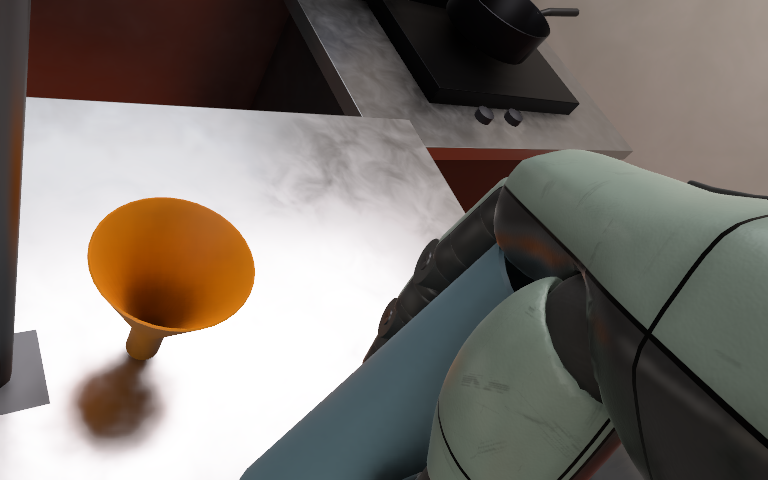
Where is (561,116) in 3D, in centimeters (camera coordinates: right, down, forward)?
(48.8, -34.0, 152.6)

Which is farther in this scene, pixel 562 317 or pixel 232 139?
pixel 232 139

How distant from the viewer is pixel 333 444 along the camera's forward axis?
15.9 cm

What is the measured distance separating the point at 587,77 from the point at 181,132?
2.537 metres

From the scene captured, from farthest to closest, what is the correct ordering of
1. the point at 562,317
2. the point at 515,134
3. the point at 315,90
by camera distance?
the point at 515,134 → the point at 315,90 → the point at 562,317

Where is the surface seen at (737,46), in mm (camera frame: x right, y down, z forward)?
(1431, -784, 2247)

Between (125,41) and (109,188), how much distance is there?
0.750 metres

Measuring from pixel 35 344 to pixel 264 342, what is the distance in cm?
19.6

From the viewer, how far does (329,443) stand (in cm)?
16.0

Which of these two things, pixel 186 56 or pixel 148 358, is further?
pixel 186 56

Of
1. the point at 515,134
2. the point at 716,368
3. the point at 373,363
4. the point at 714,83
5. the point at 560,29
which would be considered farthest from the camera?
the point at 560,29

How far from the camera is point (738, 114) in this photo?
2.266 m

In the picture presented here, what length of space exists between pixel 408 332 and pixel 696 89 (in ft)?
8.819

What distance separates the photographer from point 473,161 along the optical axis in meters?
1.318

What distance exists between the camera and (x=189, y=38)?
1.235 meters

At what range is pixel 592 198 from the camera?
0.096m

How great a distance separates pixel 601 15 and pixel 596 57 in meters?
0.194

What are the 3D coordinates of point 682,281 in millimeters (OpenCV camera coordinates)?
(36, 5, 67)

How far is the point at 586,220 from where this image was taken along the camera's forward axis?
9.3cm

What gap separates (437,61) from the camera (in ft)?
4.121

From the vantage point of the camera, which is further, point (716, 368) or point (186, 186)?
point (186, 186)

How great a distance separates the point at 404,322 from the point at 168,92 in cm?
132.7

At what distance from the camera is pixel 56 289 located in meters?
0.489
